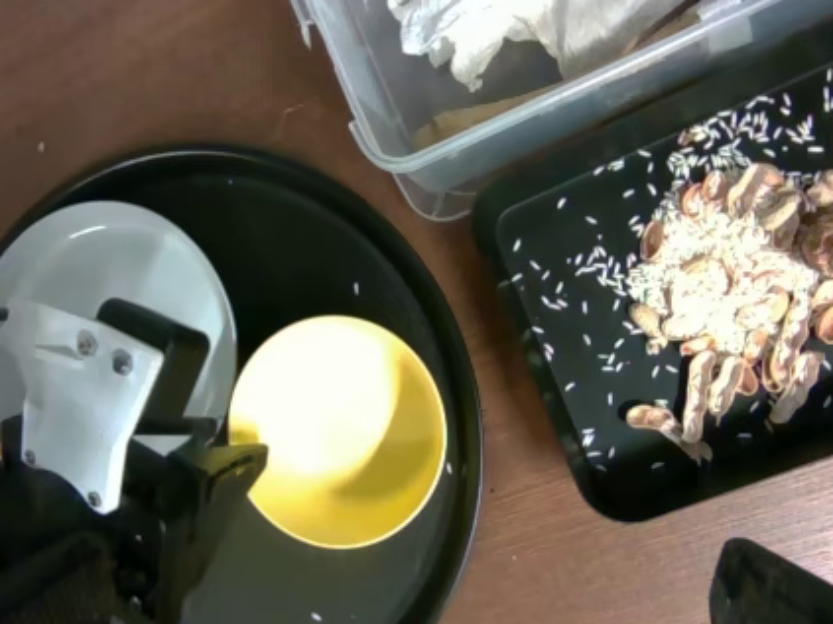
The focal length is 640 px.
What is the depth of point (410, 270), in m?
0.367
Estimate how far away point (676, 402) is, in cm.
34.2
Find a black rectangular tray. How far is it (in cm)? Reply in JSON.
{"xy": [560, 209], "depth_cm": 35.5}
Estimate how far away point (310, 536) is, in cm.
34.2
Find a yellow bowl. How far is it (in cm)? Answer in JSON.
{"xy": [337, 396], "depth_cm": 36.8}
